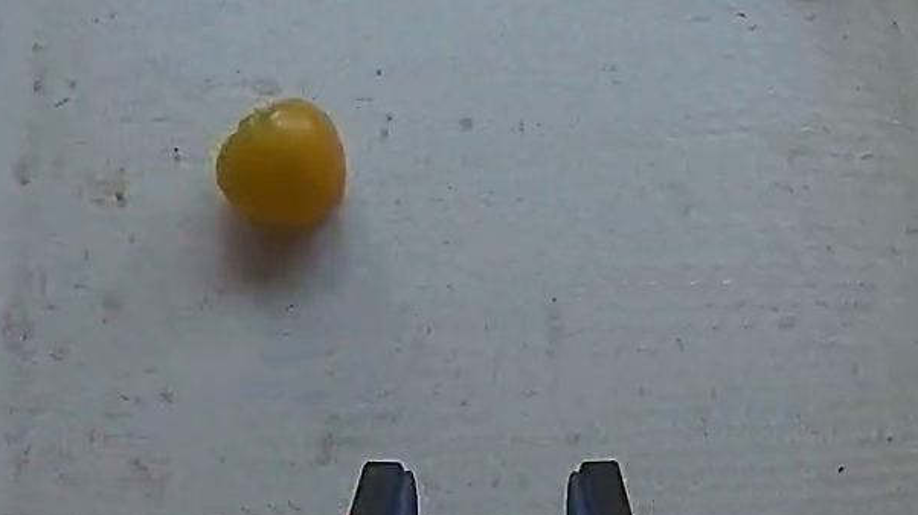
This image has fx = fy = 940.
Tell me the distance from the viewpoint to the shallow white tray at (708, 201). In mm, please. About 179 mm.
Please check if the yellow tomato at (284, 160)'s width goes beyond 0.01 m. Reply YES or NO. YES.
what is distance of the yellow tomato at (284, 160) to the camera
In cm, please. About 15.2 cm.
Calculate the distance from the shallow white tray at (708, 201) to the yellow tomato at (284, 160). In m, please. About 0.081 m.
